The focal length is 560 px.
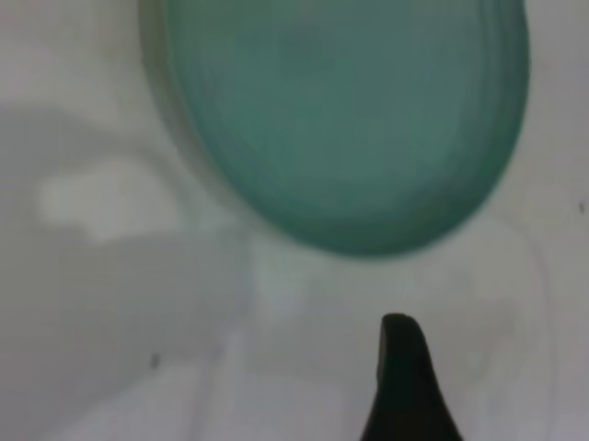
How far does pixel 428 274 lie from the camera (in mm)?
312

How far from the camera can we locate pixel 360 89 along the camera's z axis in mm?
285

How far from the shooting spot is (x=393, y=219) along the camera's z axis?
0.972 feet

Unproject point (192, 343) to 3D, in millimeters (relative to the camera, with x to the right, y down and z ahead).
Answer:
(-48, 51, 250)

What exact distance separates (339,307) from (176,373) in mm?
86

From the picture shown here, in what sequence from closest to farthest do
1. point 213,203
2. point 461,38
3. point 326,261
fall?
point 213,203 → point 326,261 → point 461,38

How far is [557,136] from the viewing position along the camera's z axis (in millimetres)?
355

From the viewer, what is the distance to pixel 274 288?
268mm

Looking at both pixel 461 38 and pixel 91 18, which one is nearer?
pixel 91 18

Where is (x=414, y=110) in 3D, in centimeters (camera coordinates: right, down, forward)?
(6.1, -6.2, 30.1)

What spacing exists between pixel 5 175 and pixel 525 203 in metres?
0.280

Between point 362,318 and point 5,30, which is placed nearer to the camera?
point 5,30

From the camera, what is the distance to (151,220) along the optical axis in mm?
240

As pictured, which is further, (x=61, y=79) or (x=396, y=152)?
(x=396, y=152)

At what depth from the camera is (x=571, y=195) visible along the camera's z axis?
363mm

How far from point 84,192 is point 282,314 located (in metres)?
0.106

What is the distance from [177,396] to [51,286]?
0.235ft

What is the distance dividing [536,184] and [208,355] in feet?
0.735

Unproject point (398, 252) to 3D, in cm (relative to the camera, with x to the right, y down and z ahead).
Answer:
(5.2, 1.3, 29.7)

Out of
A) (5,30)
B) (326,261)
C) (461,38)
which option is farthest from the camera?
(461,38)

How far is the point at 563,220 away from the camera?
0.361m

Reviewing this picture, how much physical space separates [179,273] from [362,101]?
12.5 cm

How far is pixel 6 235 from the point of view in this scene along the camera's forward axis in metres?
0.215
